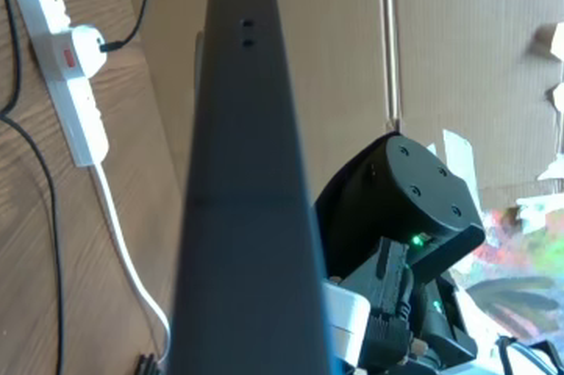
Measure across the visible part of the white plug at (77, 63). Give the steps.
Physical size: about 6.7 cm
Opposite edges: (44, 75), (105, 54)
Size in the image = sqrt((105 - 44)^2 + (75 - 54)^2) = 65 px
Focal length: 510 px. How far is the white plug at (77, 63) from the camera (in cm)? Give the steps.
Distance = focal length * physical size / size in the image = 510 * 6.7 / 65 = 52.6 cm
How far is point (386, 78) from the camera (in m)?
0.919
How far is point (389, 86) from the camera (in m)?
0.925
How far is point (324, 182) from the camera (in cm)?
101.7
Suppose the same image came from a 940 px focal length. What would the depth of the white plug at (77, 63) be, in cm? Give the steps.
Distance = focal length * physical size / size in the image = 940 * 6.7 / 65 = 96.9 cm
